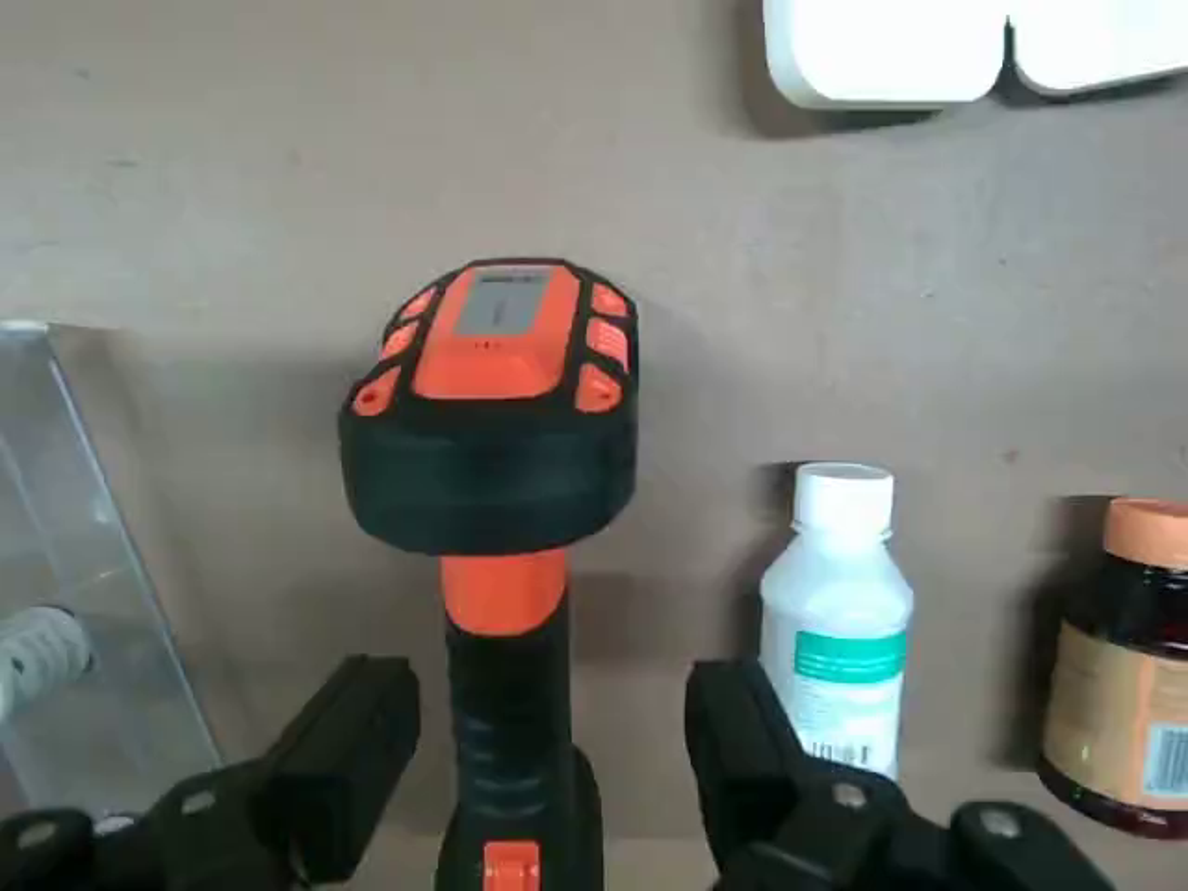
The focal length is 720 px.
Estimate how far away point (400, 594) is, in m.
0.249
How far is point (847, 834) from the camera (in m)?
0.086
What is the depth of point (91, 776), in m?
0.263
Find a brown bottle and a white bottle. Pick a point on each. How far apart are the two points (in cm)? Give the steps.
Brown bottle: at (1120, 687), depth ≈ 21.5 cm
White bottle: at (843, 622), depth ≈ 20.6 cm
Difference in the image plane ≈ 9.0 cm
Depth difference = 21.5 − 20.6 = 0.9 cm
Total distance = √(difference in the image plane² + depth difference²) = √(9.0² + 0.9²) = 9.0 cm
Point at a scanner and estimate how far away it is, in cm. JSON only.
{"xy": [492, 492], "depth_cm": 14.4}
